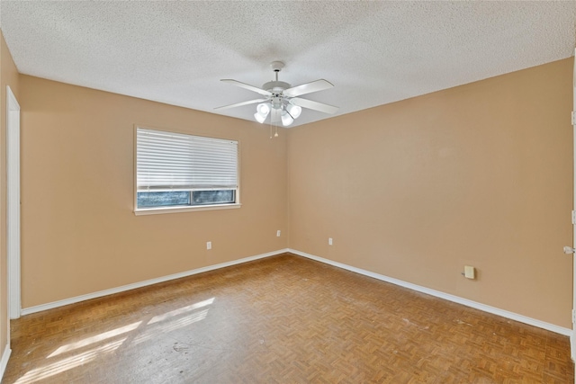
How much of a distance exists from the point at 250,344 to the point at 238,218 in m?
2.46

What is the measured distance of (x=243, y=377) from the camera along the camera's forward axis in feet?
6.15

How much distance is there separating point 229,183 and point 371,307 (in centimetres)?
277

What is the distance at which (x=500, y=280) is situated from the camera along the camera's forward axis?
9.00 ft

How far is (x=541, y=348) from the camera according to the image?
220cm

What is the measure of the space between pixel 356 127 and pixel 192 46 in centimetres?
263

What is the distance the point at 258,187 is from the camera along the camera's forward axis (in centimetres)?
478

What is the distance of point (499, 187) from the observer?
2.74 meters

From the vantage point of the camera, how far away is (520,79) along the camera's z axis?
8.50 feet

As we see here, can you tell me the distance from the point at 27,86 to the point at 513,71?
16.0ft

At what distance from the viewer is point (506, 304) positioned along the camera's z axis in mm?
2707

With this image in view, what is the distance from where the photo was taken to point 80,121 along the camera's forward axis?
9.90 ft

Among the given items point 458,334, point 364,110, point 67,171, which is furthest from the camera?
point 364,110

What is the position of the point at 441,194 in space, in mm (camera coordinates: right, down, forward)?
(1829, 32, 3168)

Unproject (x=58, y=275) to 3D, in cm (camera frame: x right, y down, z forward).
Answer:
(-252, 92, 292)

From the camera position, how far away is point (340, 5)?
66.4 inches

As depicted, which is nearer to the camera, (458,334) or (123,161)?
(458,334)

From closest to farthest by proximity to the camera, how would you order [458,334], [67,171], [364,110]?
[458,334] → [67,171] → [364,110]

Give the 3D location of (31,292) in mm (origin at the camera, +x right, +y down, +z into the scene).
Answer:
(-2670, 1051, 2771)

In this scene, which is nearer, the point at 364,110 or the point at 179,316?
the point at 179,316

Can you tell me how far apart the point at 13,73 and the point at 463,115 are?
448cm

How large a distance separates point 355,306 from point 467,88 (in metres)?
2.70

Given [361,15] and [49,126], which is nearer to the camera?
[361,15]
